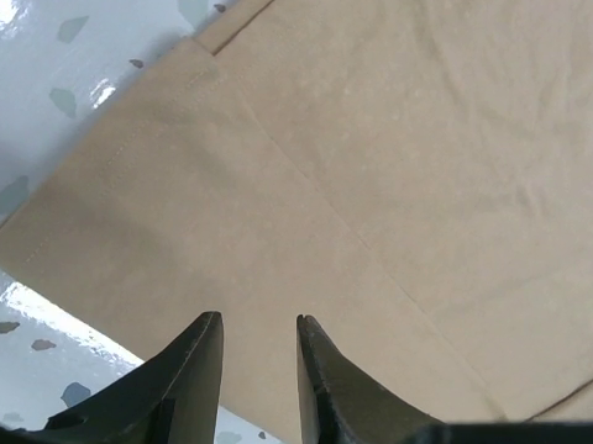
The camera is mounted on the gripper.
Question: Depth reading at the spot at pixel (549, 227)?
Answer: 35.6 centimeters.

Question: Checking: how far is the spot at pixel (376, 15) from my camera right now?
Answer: 23.9 centimeters.

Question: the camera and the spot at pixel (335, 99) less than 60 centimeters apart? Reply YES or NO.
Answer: YES.

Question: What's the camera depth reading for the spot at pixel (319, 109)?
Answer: 23.5 centimeters.

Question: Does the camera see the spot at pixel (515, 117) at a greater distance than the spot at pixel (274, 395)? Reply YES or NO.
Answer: YES.

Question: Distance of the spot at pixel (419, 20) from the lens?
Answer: 25.3 centimeters.

